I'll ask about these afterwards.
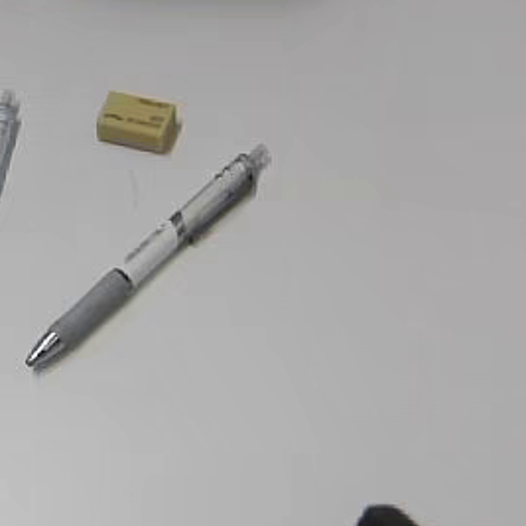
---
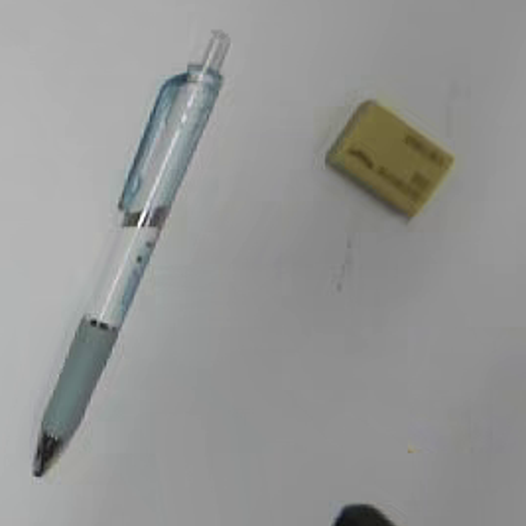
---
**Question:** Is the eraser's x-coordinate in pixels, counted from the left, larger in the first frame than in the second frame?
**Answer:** no

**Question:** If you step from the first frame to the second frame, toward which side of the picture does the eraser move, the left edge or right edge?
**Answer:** right edge

